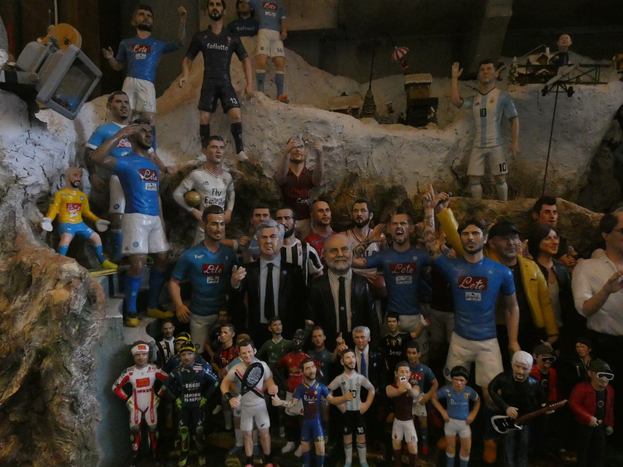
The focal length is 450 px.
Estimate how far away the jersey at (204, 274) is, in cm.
83.0
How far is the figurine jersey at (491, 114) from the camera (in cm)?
106.0
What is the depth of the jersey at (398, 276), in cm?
85.0
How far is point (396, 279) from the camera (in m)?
0.82
